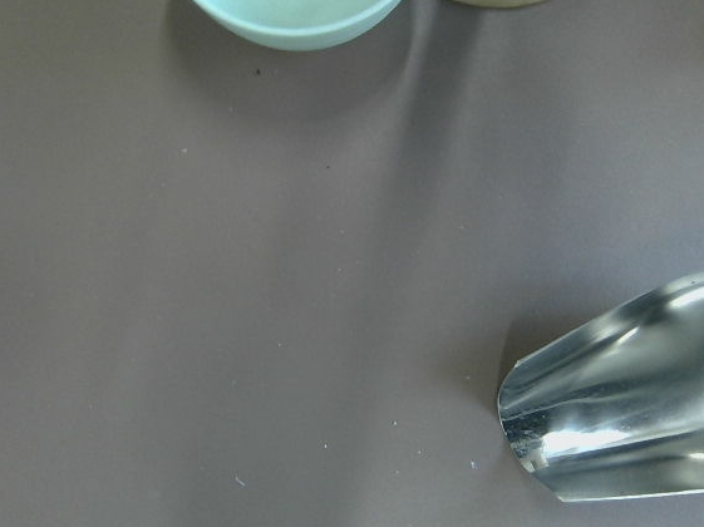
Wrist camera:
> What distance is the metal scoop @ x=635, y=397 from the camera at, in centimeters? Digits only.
28.3
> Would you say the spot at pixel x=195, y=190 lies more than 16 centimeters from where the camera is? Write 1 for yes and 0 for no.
1
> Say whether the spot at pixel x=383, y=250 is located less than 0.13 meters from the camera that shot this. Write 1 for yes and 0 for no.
0
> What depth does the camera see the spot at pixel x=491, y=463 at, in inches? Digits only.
11.7
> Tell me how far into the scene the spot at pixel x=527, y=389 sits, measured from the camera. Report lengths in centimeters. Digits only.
29.4
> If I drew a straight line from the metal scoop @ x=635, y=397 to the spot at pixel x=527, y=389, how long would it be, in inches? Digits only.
2.0
